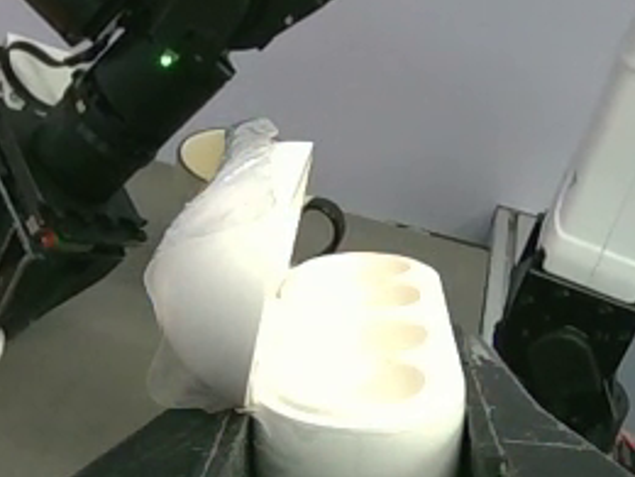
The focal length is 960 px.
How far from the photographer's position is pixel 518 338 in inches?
19.10

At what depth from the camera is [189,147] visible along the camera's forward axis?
64.9 centimetres

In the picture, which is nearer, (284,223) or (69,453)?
(284,223)

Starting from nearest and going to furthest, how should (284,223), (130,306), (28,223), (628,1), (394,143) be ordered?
1. (284,223)
2. (28,223)
3. (130,306)
4. (628,1)
5. (394,143)

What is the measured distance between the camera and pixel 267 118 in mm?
830

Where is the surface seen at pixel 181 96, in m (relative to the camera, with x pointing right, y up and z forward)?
(-0.068, 0.072, 0.486)

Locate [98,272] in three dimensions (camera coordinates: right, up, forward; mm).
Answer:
(-123, -19, 545)

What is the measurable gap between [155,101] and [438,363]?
0.40m

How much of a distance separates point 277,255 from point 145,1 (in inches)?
14.91

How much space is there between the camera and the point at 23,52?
55.6cm

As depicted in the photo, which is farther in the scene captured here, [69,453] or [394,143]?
[394,143]

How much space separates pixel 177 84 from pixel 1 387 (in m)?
0.21

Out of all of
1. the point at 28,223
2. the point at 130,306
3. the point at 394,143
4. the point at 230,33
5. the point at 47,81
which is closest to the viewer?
the point at 230,33

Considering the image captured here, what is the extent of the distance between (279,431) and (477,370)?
3.4 centimetres

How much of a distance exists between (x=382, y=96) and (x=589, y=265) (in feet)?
1.23

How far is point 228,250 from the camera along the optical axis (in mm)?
119

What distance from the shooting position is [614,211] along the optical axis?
44.4cm

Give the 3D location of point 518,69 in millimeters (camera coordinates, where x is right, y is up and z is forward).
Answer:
(163, 136, 764)

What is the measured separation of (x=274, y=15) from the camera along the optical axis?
1.456 feet

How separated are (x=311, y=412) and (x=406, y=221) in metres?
0.76

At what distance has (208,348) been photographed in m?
0.12

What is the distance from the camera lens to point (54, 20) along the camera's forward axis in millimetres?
485

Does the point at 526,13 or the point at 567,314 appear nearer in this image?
the point at 567,314
